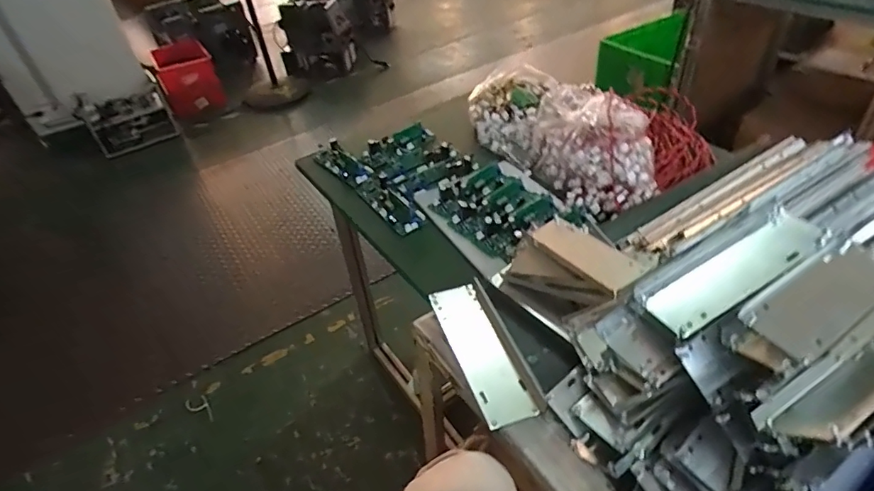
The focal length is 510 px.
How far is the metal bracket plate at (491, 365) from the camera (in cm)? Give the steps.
Endpoints: (450, 288), (516, 422)
Real span ≈ 17.4 cm
Span in pixels = √((516 − 450)² + (422 − 288)²) = 149 px
Depth = focal length × real span / span in pixels = 510 × 17.4 / 149 = 59.6 cm
